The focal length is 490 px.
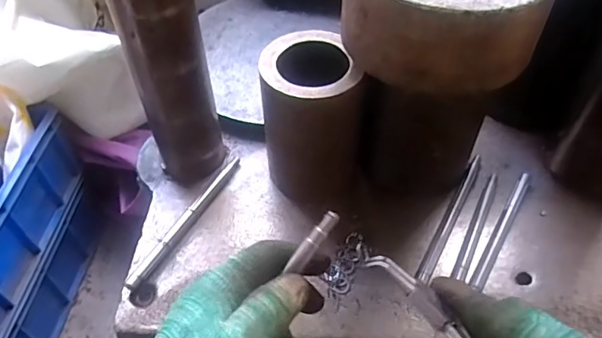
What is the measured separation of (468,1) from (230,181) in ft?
0.925

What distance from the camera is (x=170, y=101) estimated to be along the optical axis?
1.381ft

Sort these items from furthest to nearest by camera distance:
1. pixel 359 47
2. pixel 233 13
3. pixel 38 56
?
pixel 38 56 > pixel 233 13 > pixel 359 47

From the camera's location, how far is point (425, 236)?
0.445m

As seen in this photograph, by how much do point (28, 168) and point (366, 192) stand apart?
1.745 ft

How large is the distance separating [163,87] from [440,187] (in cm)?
26.7

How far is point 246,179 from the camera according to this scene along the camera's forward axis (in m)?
0.492

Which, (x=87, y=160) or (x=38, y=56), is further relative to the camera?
(x=87, y=160)

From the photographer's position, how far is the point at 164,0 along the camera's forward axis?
1.153ft

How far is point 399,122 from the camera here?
1.396ft

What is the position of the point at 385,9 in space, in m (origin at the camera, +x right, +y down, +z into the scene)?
(0.055, -0.104, 0.317)

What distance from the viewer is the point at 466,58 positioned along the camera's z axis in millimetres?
323

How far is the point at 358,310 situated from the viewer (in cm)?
40.3

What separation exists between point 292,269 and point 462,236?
0.200 meters

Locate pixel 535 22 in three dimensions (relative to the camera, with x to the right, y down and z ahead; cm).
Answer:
(15.1, -9.4, 31.4)

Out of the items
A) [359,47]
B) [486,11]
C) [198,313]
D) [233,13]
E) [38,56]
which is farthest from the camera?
[38,56]

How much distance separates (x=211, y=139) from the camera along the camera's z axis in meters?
0.484

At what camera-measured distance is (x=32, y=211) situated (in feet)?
2.465

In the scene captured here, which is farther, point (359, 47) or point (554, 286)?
point (554, 286)

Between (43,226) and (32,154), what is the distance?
126 millimetres

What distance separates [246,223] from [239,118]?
0.124 metres

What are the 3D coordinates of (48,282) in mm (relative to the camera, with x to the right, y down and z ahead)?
(-415, 187, 803)

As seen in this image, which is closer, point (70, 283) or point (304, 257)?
point (304, 257)
